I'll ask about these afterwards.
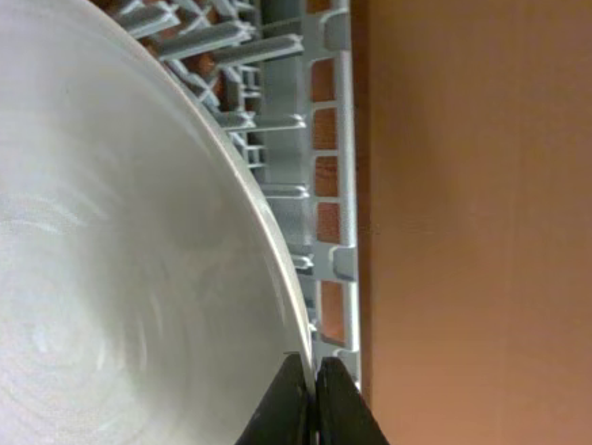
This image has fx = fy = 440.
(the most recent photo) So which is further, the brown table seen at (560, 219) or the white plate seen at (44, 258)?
the brown table
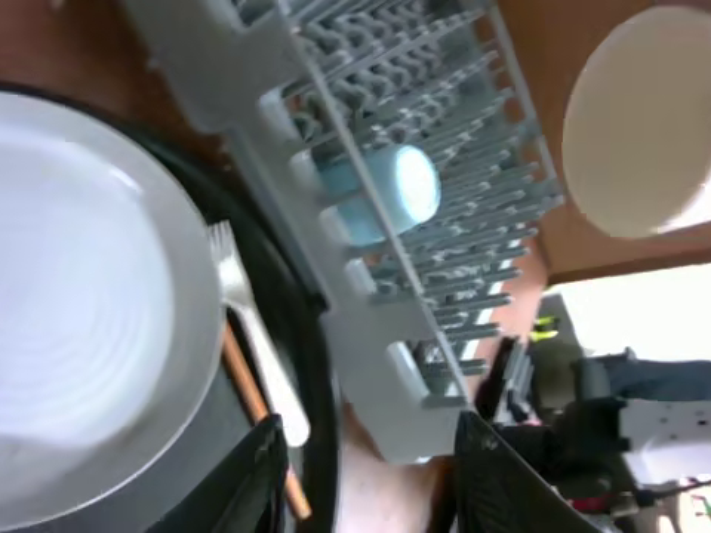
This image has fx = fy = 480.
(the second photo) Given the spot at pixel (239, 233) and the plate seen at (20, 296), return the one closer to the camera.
the plate seen at (20, 296)
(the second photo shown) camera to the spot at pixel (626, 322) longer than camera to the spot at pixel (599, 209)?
yes
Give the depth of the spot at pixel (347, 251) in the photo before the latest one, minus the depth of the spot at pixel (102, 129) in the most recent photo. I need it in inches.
4.9 inches
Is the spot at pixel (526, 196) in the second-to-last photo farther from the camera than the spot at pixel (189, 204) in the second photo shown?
yes
